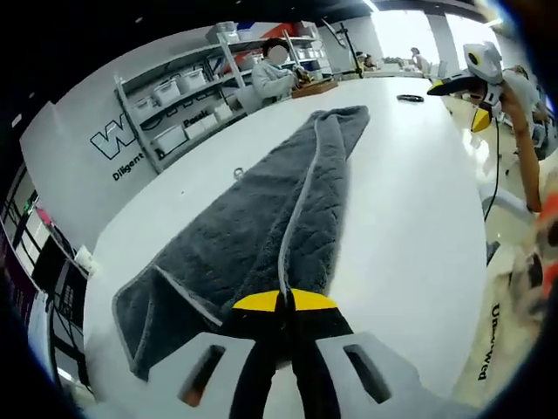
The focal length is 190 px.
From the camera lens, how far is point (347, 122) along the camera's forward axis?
1.311 feet

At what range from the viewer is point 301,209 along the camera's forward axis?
210 millimetres

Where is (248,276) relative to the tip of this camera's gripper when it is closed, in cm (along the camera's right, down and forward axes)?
(-3.0, 1.5, 4.6)

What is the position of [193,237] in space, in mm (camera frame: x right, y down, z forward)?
(-131, 42, 250)

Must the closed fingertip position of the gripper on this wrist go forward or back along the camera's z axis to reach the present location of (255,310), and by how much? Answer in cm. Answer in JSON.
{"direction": "back", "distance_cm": 4.3}

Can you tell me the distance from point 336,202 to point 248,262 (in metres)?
0.118

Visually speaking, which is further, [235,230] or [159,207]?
[159,207]

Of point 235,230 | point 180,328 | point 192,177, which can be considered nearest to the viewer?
point 180,328

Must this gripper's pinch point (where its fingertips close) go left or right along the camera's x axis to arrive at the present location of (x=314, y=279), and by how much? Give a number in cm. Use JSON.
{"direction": "right", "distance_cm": 2.9}

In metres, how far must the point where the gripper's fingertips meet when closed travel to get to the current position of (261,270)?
0.046

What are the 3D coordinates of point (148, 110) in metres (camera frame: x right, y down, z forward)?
(-1.513, -1.116, 1.455)

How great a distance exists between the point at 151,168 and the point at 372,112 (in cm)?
256.2

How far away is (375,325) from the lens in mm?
106

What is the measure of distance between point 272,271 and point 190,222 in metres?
0.214

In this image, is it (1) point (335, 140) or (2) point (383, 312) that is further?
(1) point (335, 140)

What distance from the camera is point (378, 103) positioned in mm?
512

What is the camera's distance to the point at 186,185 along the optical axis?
473 millimetres

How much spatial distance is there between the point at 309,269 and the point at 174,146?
2.337 metres

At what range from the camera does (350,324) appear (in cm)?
11.4

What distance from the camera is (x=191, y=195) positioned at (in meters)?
0.399

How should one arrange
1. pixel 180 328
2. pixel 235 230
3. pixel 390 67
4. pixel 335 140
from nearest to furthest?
pixel 180 328, pixel 235 230, pixel 335 140, pixel 390 67

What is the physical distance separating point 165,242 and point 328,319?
0.318m

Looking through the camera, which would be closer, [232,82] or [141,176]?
[141,176]

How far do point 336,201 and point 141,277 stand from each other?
1.059ft

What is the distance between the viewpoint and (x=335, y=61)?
3.535 m

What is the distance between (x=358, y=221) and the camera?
188mm

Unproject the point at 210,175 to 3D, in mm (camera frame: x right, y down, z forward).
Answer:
(-189, -90, 454)
